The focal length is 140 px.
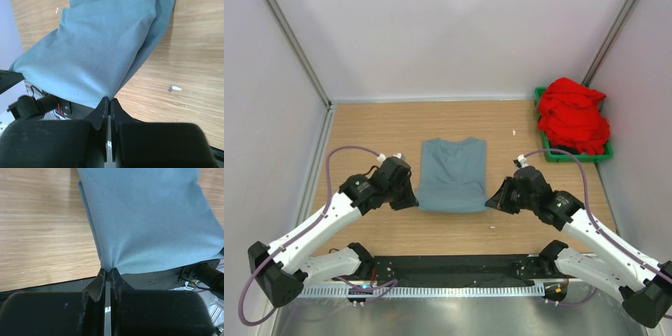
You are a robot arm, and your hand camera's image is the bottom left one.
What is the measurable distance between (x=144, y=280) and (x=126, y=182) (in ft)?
0.866

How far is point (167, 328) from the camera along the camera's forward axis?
0.095 feet

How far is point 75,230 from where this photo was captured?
0.821 ft

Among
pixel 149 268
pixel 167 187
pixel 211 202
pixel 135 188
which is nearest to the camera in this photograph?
pixel 149 268

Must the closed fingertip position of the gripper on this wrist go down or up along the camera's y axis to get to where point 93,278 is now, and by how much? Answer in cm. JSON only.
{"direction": "down", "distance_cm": 4.2}

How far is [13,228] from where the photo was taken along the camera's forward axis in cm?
20.8

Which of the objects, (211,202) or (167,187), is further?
(211,202)

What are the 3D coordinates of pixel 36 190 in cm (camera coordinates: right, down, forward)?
(-11.1, -9.1, 19.9)

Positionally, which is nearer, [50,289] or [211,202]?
[50,289]

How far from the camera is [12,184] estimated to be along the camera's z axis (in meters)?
0.186

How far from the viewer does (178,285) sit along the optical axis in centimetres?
48.5

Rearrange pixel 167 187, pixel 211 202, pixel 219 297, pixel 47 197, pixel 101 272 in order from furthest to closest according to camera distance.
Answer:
pixel 219 297, pixel 211 202, pixel 167 187, pixel 47 197, pixel 101 272

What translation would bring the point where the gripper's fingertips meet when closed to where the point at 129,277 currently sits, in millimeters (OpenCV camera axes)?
(50, 49, 215)

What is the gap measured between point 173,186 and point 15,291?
1.216ft

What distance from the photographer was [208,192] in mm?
348

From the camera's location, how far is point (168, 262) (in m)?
0.192

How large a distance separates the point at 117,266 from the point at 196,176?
292 millimetres

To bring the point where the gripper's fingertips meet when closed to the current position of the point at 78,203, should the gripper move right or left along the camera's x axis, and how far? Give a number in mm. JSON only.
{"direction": "left", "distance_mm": 54}

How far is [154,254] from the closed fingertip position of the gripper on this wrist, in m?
0.066

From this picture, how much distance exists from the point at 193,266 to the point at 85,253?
371mm

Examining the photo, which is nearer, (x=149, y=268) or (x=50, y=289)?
(x=149, y=268)

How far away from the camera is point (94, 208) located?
0.605ft

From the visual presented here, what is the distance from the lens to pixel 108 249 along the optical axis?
142mm

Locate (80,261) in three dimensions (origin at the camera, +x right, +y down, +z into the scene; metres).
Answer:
(-0.066, 0.019, 0.283)

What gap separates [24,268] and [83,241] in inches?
4.51

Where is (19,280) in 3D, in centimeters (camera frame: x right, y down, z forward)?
(-16.9, 5.1, 24.8)

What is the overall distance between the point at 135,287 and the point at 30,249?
0.910 feet
